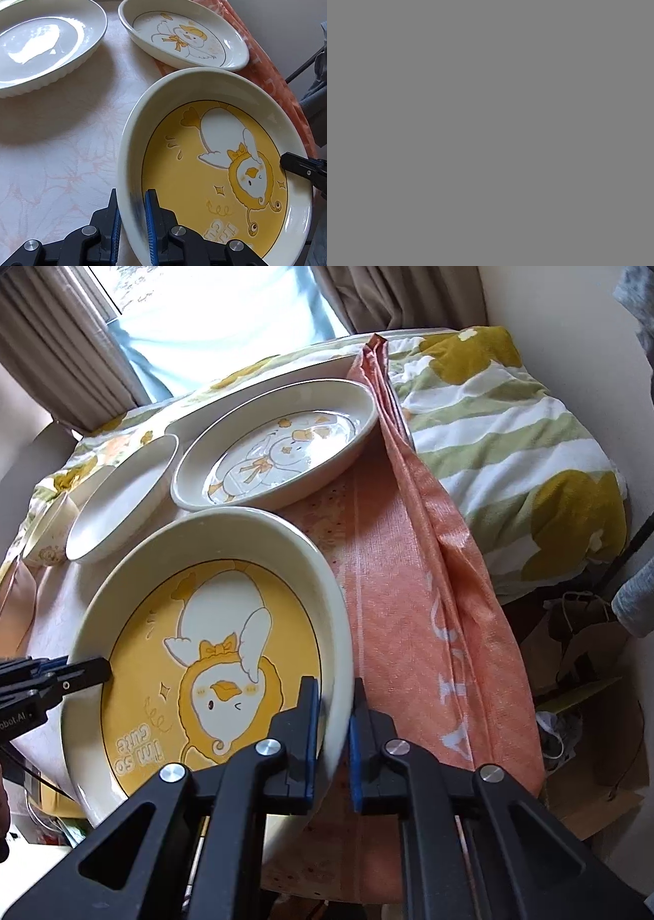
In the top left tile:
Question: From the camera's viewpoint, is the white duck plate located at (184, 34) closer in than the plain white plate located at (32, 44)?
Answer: no

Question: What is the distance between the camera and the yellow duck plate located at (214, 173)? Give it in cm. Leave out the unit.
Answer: 15.3

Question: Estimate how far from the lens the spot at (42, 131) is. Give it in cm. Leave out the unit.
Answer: 13.0

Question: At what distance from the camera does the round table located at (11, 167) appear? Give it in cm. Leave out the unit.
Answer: 10.9

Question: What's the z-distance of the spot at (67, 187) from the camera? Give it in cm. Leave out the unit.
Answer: 11.8

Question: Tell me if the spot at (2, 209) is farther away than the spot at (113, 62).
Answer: no

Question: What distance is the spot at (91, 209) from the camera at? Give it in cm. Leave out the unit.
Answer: 11.8

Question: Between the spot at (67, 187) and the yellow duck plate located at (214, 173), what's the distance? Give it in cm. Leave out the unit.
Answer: 11.7

